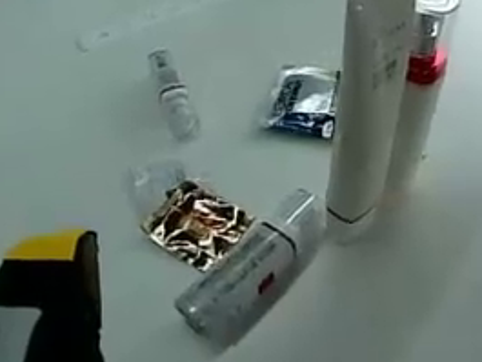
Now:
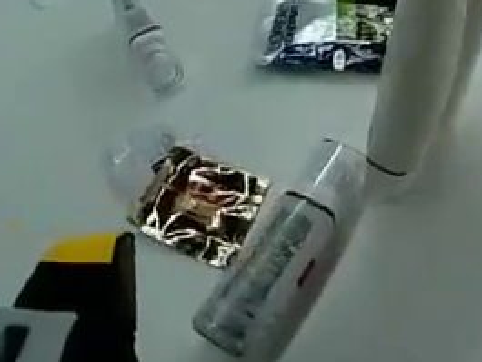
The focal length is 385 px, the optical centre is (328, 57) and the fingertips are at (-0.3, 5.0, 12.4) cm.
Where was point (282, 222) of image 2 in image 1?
[256, 245]
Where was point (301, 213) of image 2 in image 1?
[271, 240]
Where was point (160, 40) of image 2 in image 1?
[185, 97]
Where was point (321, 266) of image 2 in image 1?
[279, 283]
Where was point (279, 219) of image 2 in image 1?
[252, 241]
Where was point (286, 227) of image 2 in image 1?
[258, 249]
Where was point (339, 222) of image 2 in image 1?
[298, 254]
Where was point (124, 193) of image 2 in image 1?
[140, 208]
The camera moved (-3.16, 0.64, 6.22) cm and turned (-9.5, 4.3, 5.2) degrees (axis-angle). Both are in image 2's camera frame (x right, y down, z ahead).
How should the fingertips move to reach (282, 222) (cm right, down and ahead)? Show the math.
In image 1: (256, 245)
Lens distortion: too large to triangulate
Depth by eye ~ 16.3 cm
Right of the camera ~ -2.1 cm
Down from the camera ~ 7.5 cm
Offset = (right, down, depth) - fingertips = (-2.1, 7.5, 16.3) - (-0.3, 5.0, 12.4) = (-1.8, 2.5, 3.9) cm
Between the fingers? no
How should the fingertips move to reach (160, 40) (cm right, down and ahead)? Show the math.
In image 1: (185, 97)
Lens distortion: too large to triangulate
Depth by eye ~ 27.2 cm
Right of the camera ~ -12.7 cm
Down from the camera ~ -1.2 cm
Offset = (right, down, depth) - fingertips = (-12.7, -1.2, 27.2) - (-0.3, 5.0, 12.4) = (-12.4, -6.2, 14.8) cm
Between the fingers? no
